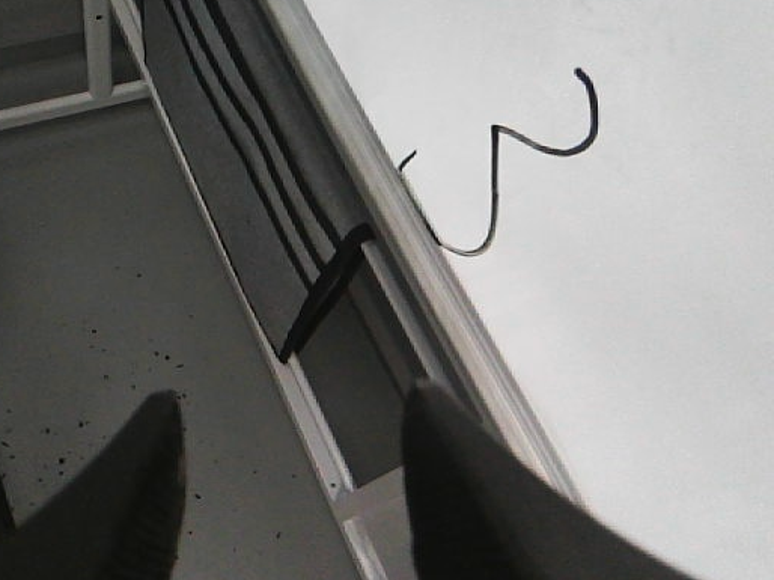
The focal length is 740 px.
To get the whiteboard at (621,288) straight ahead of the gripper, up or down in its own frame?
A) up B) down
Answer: B
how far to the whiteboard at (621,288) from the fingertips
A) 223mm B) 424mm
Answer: A
